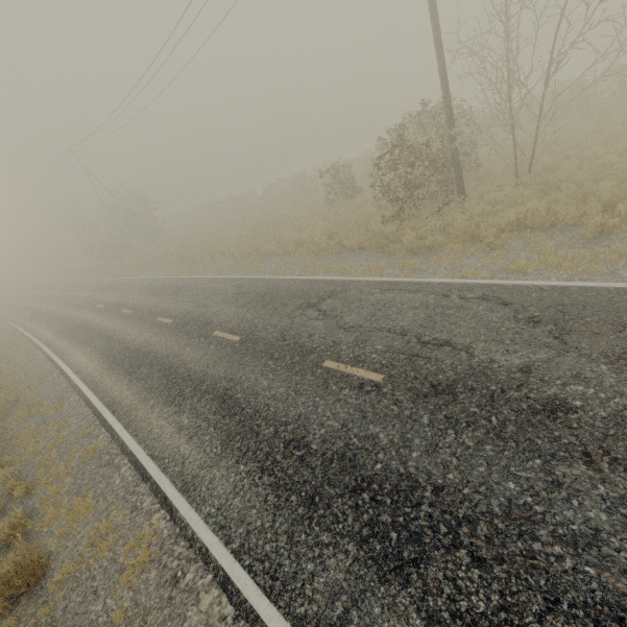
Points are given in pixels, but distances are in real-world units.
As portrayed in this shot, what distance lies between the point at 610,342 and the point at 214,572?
6.66 metres

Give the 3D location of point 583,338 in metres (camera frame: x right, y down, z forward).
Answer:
(4.29, 0.39, 5.30)

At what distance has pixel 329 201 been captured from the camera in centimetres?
1996

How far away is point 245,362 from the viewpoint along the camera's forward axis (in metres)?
8.57

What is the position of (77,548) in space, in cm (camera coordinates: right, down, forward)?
(-422, 419, 606)

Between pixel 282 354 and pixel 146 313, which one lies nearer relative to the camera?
pixel 282 354

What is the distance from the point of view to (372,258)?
11713 mm

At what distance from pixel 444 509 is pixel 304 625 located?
2.02m

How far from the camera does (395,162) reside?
12207mm

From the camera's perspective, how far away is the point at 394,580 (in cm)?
370

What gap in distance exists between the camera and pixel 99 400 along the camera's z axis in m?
10.3

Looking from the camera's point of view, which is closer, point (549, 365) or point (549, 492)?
point (549, 492)

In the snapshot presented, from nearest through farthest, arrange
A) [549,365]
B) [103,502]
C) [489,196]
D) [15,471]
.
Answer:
[549,365] → [103,502] → [15,471] → [489,196]

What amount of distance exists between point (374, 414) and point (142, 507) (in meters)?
4.63

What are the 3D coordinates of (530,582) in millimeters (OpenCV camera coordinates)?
(2085, 2582, 3251)

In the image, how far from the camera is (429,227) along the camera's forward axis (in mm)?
11044

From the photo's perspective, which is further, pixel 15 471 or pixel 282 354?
pixel 15 471

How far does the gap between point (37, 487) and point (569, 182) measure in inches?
682

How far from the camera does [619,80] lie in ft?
48.0

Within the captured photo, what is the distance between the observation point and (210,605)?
4392 millimetres

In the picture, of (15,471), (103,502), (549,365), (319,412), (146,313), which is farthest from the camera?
(146,313)

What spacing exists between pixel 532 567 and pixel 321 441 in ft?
10.00
